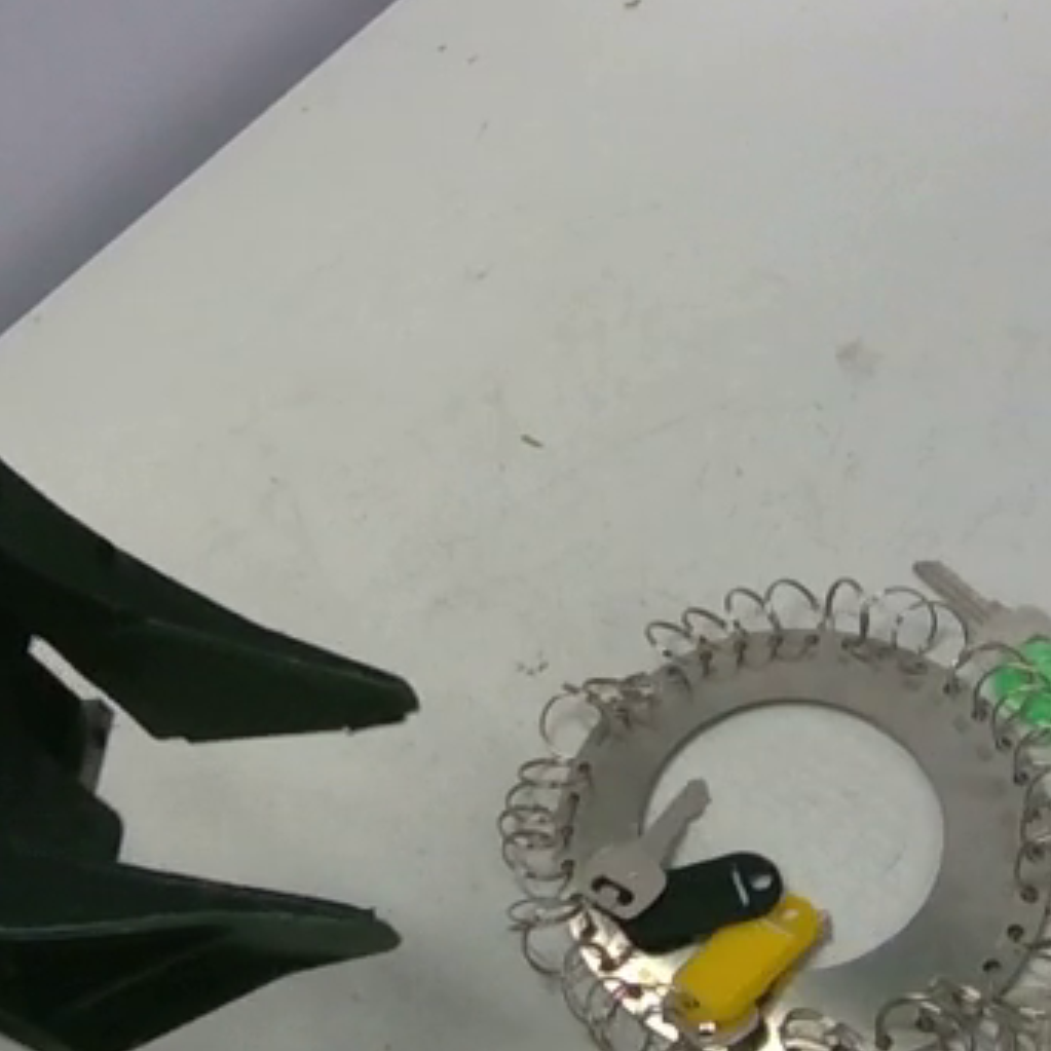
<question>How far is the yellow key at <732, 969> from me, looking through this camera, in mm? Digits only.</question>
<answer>319</answer>
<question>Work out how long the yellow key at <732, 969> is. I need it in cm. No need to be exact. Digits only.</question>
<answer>4</answer>
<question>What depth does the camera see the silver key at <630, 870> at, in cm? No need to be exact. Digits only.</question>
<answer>35</answer>
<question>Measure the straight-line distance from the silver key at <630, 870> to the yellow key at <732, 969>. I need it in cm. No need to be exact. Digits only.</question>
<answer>4</answer>
